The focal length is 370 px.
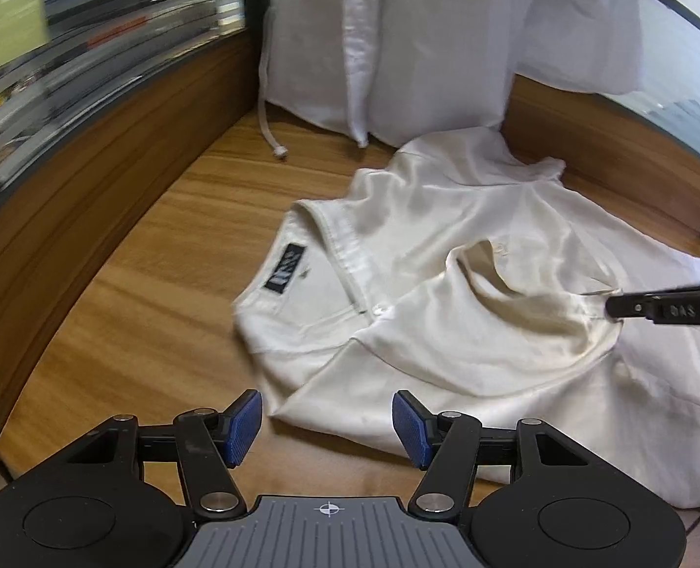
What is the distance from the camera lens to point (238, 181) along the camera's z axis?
374mm

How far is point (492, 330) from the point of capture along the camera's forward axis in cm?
26.9

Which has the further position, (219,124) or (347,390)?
(219,124)

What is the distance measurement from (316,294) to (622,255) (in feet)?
1.23

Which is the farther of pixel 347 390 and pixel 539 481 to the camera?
pixel 347 390

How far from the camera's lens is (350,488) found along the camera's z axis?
0.644 feet

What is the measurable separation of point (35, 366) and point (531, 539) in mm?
344

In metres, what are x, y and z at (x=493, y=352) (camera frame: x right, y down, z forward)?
(0.109, 0.050, 0.258)

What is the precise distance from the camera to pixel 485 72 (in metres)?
0.33

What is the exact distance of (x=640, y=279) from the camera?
0.34 m

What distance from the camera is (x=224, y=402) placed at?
22.5 centimetres

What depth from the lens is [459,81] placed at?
0.34 meters

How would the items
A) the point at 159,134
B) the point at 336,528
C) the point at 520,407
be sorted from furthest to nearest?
the point at 159,134
the point at 520,407
the point at 336,528

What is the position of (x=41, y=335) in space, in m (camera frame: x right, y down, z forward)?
(-0.259, 0.040, 0.224)

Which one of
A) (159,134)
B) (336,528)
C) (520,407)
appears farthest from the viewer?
(159,134)

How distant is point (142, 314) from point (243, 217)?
13.4 centimetres

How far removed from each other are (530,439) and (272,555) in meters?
0.06

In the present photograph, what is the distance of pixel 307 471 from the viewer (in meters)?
0.20

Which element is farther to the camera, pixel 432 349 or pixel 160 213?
pixel 160 213

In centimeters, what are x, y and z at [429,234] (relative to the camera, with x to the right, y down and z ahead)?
(7.4, -4.7, 33.3)

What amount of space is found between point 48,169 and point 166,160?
0.514 feet

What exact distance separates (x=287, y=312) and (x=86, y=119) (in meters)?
0.24

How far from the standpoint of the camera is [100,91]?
248 mm
